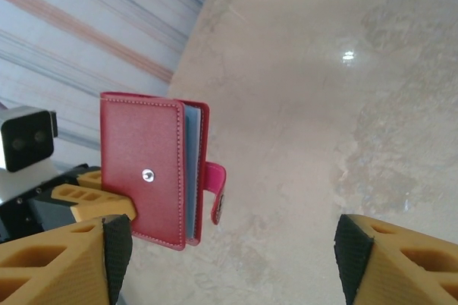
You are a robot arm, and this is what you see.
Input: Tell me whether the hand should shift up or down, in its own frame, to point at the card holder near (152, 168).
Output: Down.
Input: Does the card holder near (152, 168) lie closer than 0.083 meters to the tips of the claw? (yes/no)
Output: No.
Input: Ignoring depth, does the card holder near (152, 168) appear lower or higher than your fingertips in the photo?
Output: Higher.
